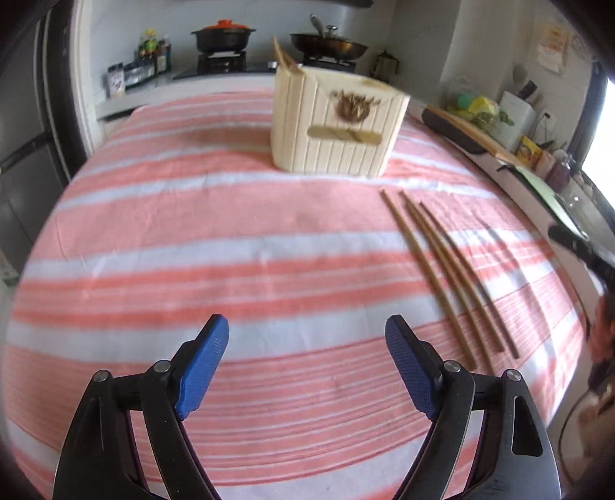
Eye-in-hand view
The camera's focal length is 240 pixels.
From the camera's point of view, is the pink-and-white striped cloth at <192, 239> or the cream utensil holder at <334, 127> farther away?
the cream utensil holder
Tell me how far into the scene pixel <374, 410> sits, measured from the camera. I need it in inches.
4.9 inches
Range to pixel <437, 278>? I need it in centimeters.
20.8 centimeters
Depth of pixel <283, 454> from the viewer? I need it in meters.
0.102 meters
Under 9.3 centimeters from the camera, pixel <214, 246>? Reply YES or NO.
NO
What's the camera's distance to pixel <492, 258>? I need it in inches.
9.7 inches
